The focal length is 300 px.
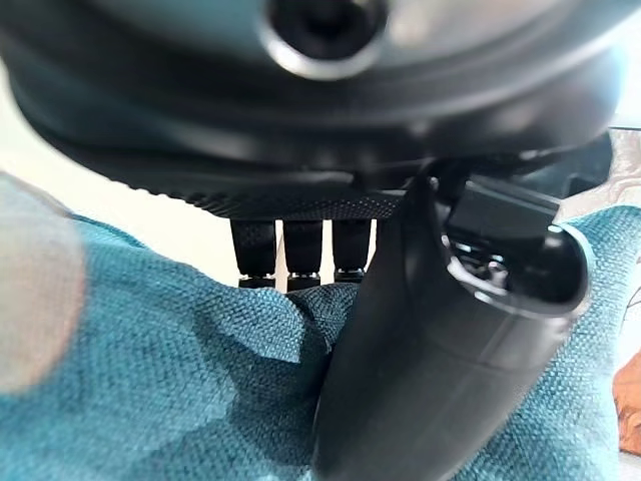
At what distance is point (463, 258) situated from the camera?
6.3 cm

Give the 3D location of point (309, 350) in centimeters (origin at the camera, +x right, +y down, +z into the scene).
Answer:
(-0.6, 2.5, 7.7)

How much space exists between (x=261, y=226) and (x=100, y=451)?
0.09 meters

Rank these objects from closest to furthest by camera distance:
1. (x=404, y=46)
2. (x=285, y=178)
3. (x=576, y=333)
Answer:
(x=404, y=46), (x=285, y=178), (x=576, y=333)

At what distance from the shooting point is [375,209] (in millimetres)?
83

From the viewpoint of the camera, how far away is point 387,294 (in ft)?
0.21

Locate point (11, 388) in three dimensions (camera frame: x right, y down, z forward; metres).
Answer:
(-0.081, 0.034, 0.074)

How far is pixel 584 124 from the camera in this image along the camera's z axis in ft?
0.17

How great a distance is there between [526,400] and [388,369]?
1.79 inches

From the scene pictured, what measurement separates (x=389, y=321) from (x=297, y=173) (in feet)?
0.12

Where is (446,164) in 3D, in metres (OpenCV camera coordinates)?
(0.022, -0.017, 0.061)

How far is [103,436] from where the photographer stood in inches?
2.81

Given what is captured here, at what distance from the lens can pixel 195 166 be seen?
0.06 m

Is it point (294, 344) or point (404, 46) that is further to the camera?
point (294, 344)

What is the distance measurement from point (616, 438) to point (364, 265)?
10.1cm

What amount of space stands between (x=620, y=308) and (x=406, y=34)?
0.11 m

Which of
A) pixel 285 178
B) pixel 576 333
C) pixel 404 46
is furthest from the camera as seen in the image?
pixel 576 333

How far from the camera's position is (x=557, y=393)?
0.268ft

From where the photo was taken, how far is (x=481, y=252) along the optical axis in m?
0.06

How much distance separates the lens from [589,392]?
84 mm

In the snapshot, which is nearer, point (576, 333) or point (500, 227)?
point (500, 227)

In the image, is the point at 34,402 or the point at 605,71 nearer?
the point at 605,71
